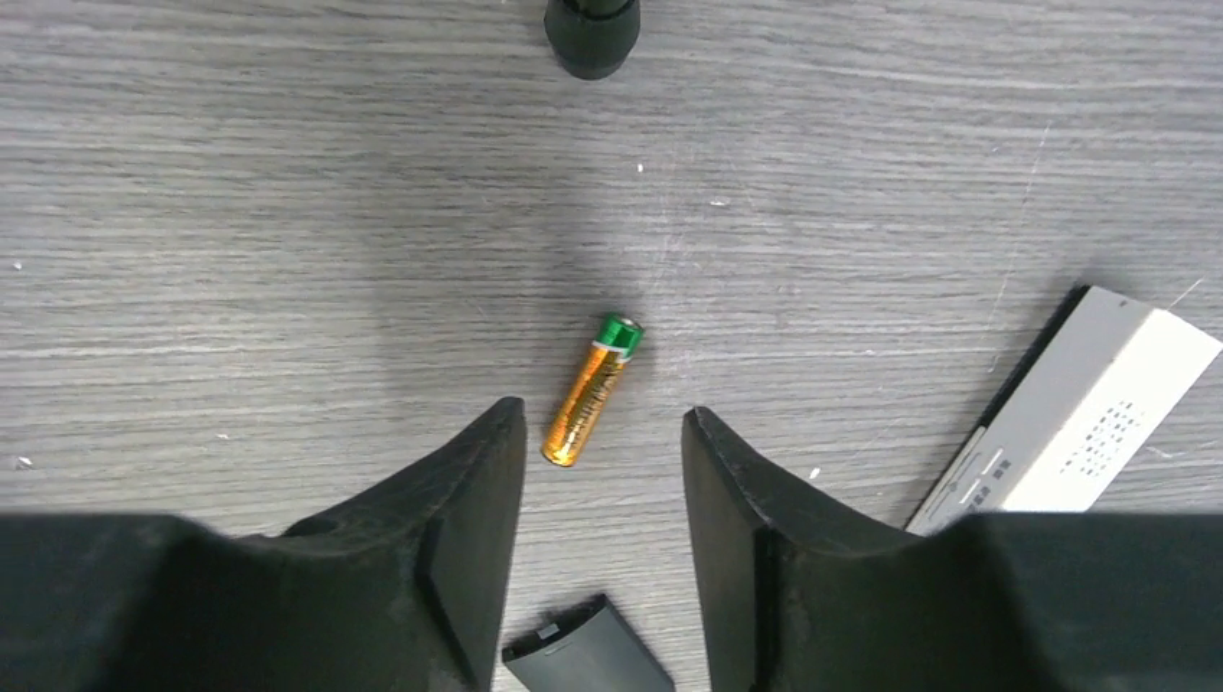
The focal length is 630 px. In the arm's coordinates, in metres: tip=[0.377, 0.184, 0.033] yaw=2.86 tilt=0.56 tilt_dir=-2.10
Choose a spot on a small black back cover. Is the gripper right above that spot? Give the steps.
Small black back cover: at (583, 655)
Where the gripper would land: (594, 394)
Offset right in the picture: about -0.002 m
Offset up in the picture: about -0.092 m
Picture right, in the arm's axes = (cos(yaw), sin(yaw)) = (cos(2.86), sin(2.86)) = (-0.961, 0.278)
Picture up, in the arm's axes = (-sin(yaw), cos(yaw)) = (-0.278, -0.961)
Move = offset right * picture right + offset up * picture up = -0.002 * (-0.961, 0.278) + (-0.092) * (-0.278, -0.961) = (0.027, 0.088) m
New position = tip + move = (0.377, 0.184) + (0.027, 0.088) = (0.404, 0.272) m
Length of the move = sqrt(0.027^2 + 0.088^2) = 0.092 m
Lined up (within 0.02 m)? 0.092 >= 0.02, so no
